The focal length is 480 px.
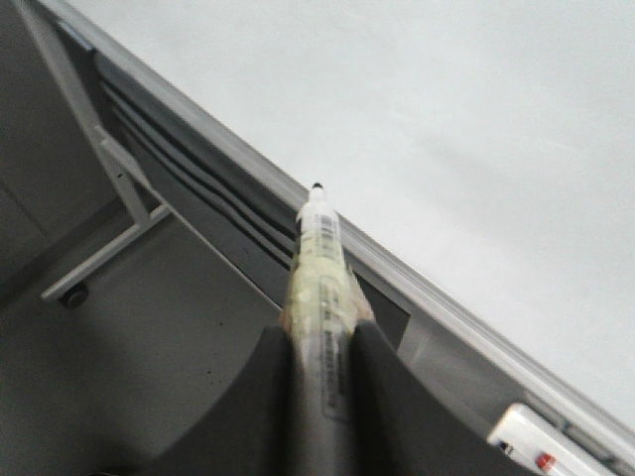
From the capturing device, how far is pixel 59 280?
48.38 inches

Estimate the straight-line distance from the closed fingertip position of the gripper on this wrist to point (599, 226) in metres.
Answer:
0.204

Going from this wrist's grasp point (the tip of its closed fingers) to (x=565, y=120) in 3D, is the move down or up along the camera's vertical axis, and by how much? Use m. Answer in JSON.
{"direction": "up", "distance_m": 0.087}

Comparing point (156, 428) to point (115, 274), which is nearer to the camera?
point (156, 428)

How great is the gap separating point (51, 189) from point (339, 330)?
1138mm

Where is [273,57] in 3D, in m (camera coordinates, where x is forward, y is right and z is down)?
(0.357, -0.035, -0.125)

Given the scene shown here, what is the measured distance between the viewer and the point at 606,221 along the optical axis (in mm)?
254

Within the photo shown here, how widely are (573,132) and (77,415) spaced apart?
1.162 meters

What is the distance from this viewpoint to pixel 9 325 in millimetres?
1194

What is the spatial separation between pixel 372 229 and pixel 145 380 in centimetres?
96.5

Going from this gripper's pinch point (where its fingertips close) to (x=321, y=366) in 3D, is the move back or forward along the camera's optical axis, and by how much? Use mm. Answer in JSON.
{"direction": "back", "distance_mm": 18}

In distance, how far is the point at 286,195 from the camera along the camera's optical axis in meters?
0.372

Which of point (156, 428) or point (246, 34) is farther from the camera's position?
point (156, 428)

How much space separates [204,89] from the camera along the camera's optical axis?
0.403m

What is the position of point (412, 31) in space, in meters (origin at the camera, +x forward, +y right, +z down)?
(0.293, 0.054, -0.118)

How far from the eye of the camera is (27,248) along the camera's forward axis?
3.728 ft

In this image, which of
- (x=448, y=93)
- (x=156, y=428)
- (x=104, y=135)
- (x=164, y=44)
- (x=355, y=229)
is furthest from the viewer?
(x=156, y=428)

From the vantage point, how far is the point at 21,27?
0.800 meters

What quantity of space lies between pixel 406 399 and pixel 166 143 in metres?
0.579

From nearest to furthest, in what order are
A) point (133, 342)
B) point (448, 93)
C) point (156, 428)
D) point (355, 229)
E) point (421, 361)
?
point (448, 93) < point (355, 229) < point (421, 361) < point (156, 428) < point (133, 342)

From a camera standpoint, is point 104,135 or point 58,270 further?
point 58,270

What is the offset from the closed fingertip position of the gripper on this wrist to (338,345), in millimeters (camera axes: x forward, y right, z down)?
(-12, 3, -6)

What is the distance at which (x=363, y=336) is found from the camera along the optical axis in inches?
4.09

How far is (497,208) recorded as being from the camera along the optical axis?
286 millimetres

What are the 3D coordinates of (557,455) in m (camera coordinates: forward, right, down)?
(0.395, 0.190, 0.184)

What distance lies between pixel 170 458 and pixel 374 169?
27.8 cm

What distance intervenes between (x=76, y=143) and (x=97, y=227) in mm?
279
